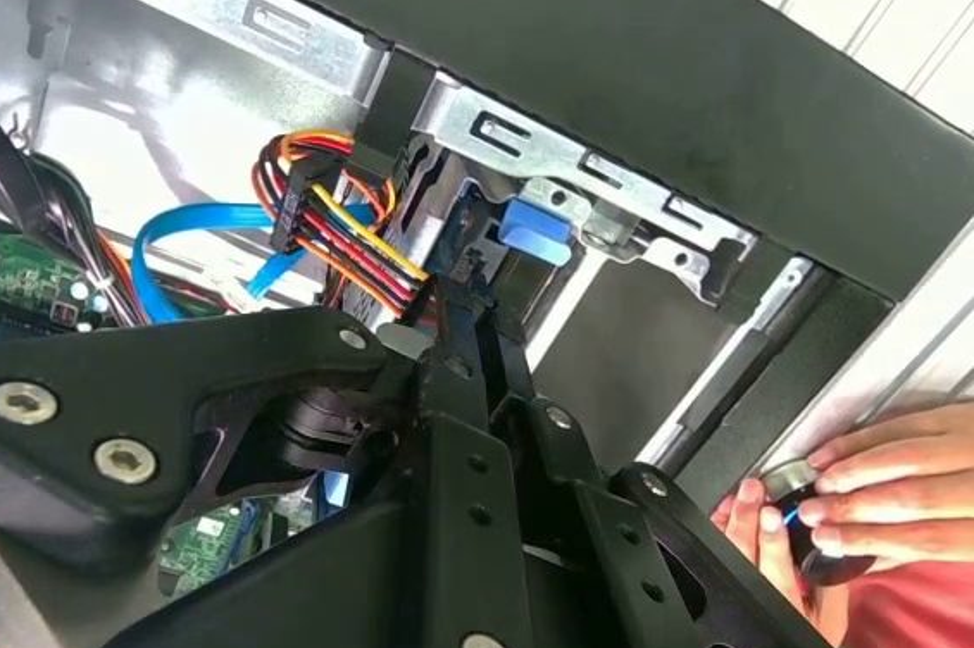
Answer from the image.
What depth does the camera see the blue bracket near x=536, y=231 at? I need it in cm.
Close to 15.5 centimeters.
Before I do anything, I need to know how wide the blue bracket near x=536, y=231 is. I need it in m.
Roughly 0.011 meters.
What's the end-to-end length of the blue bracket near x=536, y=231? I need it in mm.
Estimated 17 millimeters.
